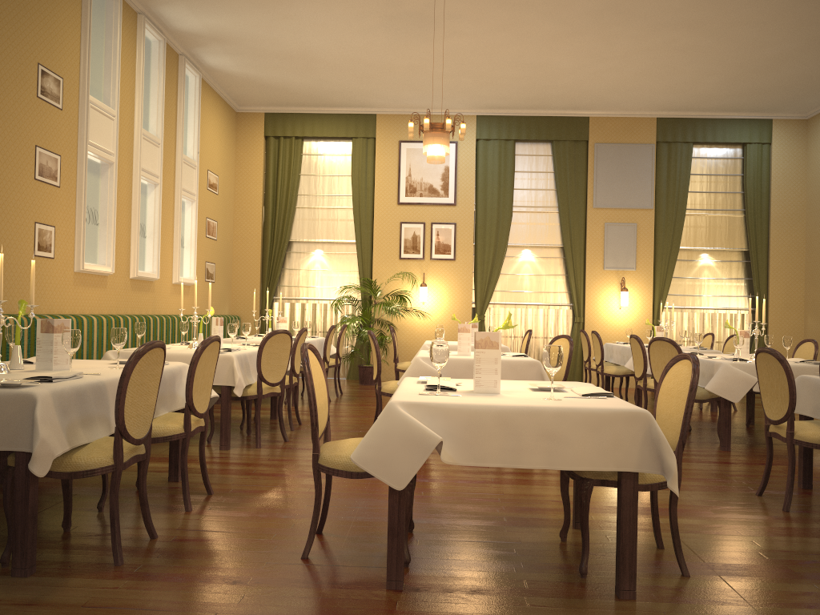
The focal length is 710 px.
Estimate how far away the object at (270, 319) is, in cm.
916.4
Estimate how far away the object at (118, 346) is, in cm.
397.4
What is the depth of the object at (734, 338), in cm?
692.9
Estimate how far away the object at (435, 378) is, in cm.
360.0
